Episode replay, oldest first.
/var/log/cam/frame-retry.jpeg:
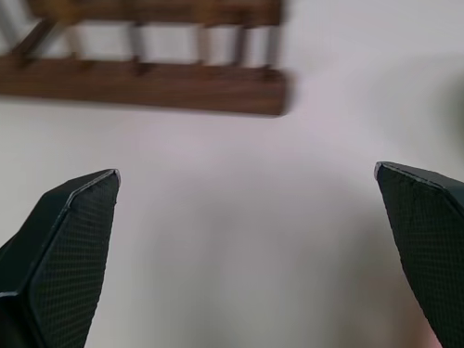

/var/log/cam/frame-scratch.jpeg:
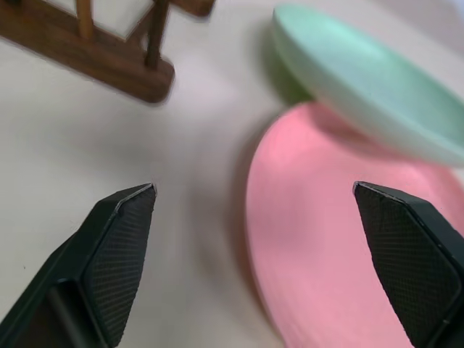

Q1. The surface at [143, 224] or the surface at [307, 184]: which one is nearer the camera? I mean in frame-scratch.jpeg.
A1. surface at [143, 224]

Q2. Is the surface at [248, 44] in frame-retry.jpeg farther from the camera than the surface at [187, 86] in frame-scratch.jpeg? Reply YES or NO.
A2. YES

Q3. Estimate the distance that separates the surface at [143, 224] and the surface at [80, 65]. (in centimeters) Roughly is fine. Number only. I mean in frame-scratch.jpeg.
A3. 12

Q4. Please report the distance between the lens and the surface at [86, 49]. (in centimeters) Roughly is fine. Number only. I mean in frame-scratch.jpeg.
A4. 16

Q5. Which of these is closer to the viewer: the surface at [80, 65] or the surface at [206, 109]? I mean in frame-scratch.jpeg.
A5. surface at [80, 65]

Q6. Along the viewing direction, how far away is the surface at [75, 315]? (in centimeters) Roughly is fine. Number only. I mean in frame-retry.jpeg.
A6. 7

